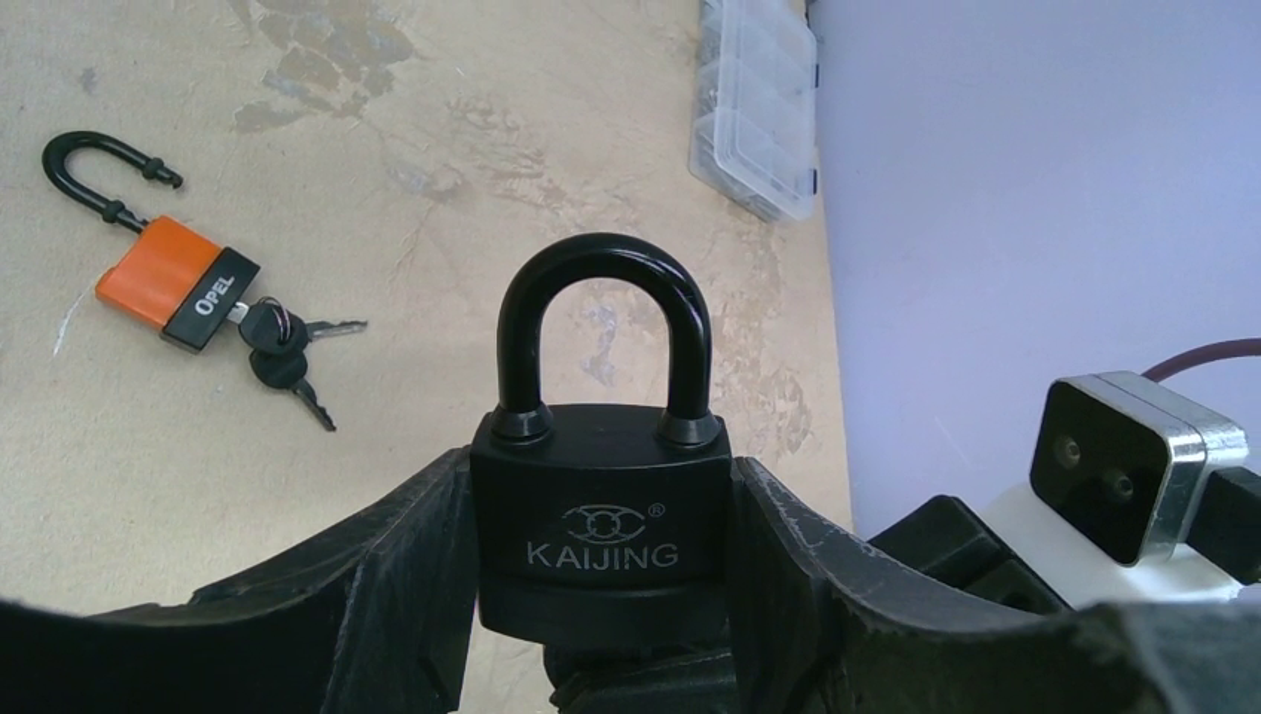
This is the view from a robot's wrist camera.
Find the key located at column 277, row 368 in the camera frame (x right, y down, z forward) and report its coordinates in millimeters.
(-168, 3, 294)
